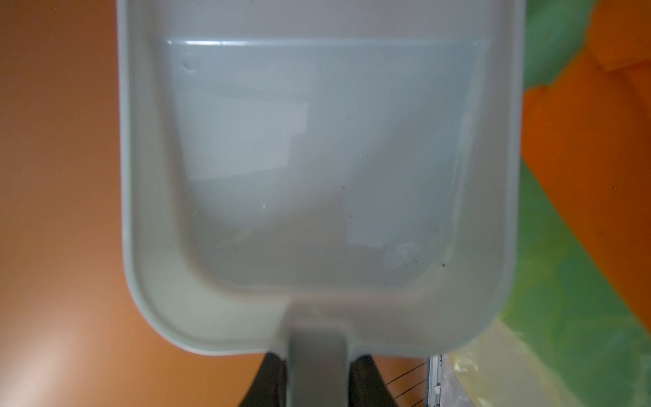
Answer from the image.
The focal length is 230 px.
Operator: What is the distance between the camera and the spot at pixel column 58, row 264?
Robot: about 20.9 cm
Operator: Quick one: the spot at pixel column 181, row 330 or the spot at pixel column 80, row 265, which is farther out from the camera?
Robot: the spot at pixel column 80, row 265
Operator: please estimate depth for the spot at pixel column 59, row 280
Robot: about 21.1 cm
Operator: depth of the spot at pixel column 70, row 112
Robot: about 19.6 cm
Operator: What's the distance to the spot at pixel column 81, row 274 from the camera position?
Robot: about 21.5 cm
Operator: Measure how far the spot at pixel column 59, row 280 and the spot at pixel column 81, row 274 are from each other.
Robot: about 1.8 cm
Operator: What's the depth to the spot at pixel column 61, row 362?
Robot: about 22.1 cm
